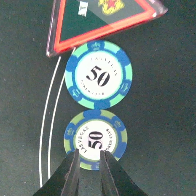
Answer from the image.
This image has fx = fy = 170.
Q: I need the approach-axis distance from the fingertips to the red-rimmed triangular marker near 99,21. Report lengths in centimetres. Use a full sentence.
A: The approach-axis offset between the TCP and the red-rimmed triangular marker near 99,21 is 3.0 cm.
